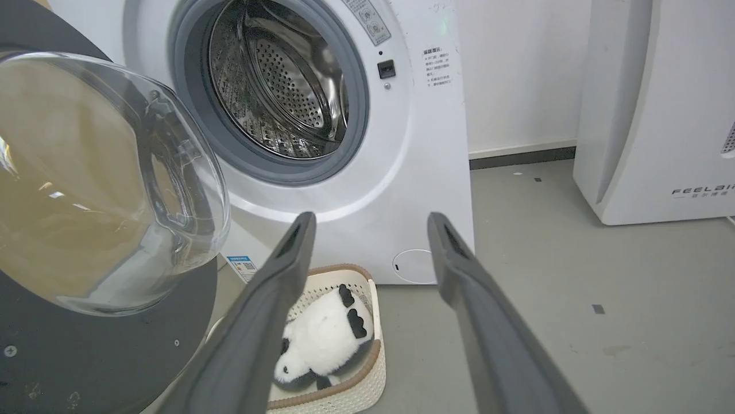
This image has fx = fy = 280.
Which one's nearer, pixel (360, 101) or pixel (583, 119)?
pixel (360, 101)

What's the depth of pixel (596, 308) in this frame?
52.2 cm

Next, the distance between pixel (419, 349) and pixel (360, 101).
47.4 cm

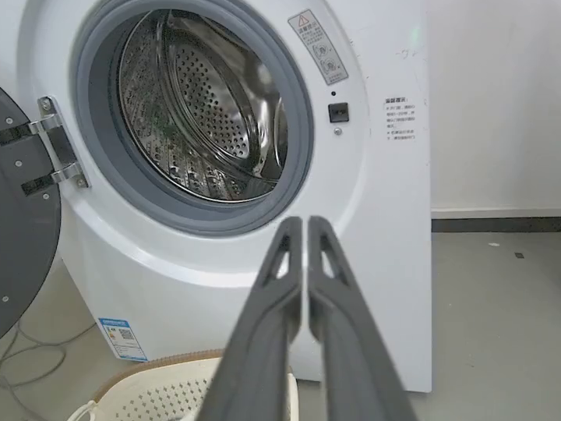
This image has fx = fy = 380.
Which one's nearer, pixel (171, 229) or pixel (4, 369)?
pixel (171, 229)

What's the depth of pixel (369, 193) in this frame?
45.3 cm

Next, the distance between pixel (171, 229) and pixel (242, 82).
39.9 cm

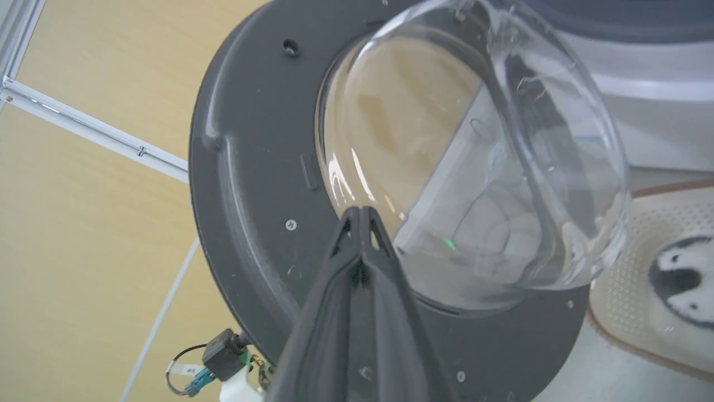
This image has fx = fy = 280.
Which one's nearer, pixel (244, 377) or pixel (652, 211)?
pixel (244, 377)

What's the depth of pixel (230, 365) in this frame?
24.5 cm

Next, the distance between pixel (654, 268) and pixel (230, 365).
61.7 cm

